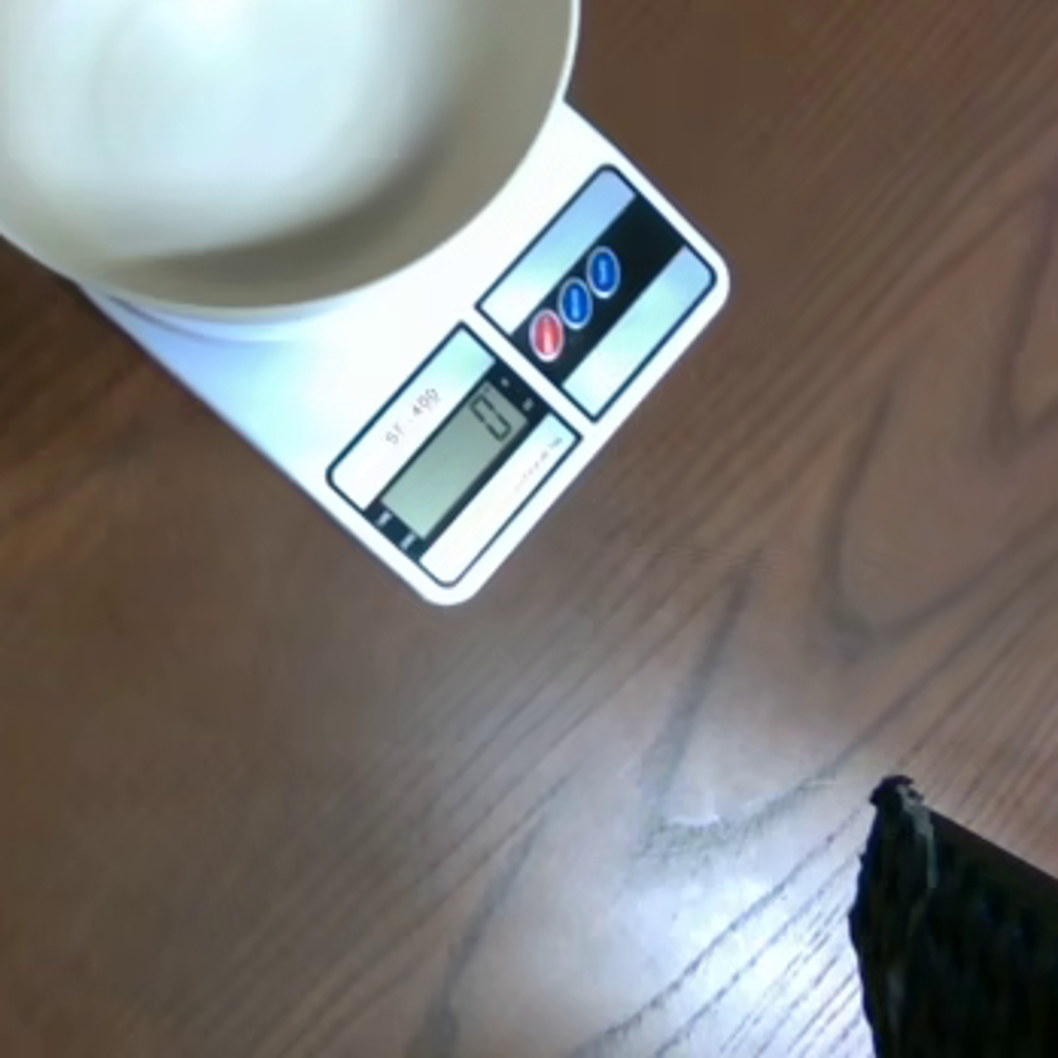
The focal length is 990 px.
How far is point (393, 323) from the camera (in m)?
0.314
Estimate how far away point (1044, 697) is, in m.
0.346
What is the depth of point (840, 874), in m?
0.336
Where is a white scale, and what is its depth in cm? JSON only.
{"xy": [436, 399], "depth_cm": 31.6}
